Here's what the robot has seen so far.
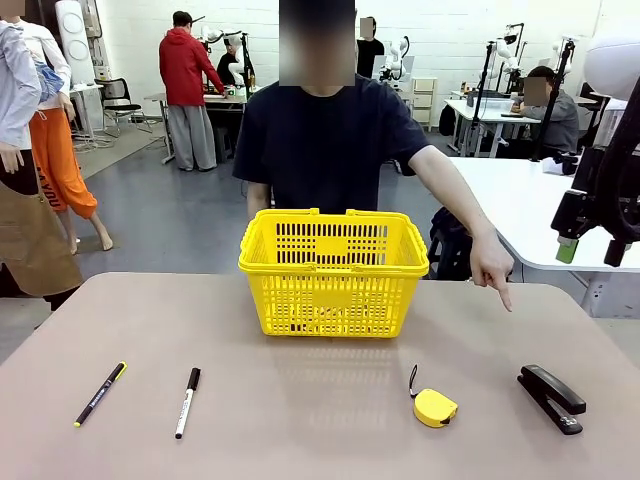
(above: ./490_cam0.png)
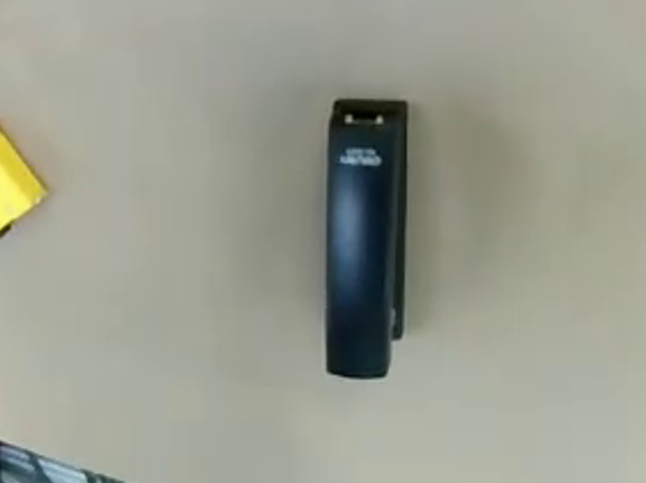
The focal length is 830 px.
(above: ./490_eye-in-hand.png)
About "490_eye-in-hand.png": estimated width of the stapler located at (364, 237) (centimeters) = 3.3
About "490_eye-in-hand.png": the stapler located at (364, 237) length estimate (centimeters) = 11.9
